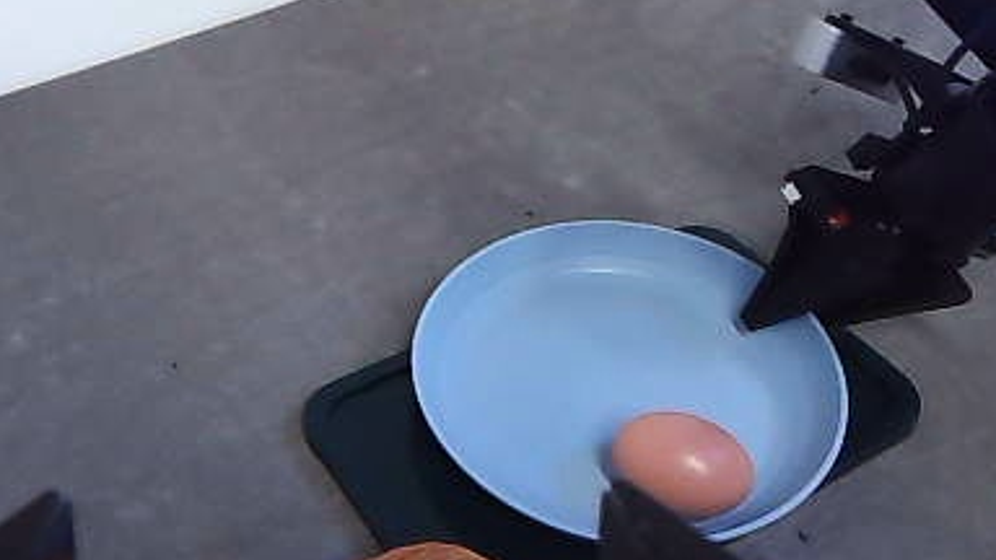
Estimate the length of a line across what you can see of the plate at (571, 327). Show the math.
True span ≈ 20.6 cm
Edge pixels: (416, 379), (844, 379)
Span in pixels = 844 - 416 = 428 px
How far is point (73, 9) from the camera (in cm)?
80.9
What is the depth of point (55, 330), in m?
0.647
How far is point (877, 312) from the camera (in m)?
0.600
